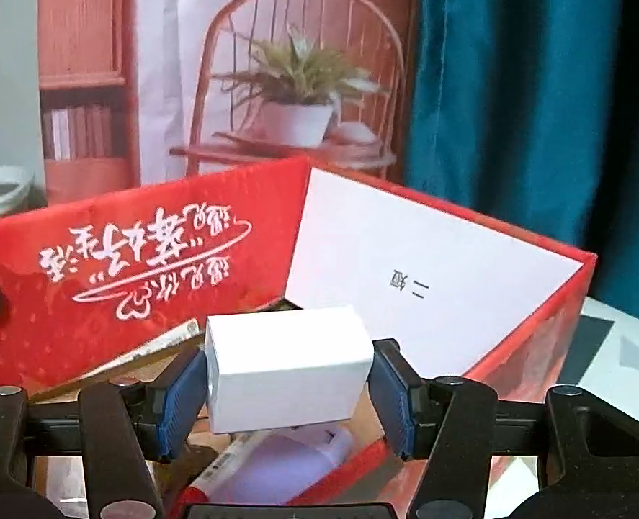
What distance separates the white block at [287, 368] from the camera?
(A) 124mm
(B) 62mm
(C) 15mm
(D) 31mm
A
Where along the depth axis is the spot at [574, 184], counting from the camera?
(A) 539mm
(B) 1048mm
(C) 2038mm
A
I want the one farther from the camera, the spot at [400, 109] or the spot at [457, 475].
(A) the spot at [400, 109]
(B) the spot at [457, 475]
A
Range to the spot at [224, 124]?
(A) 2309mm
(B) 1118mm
B
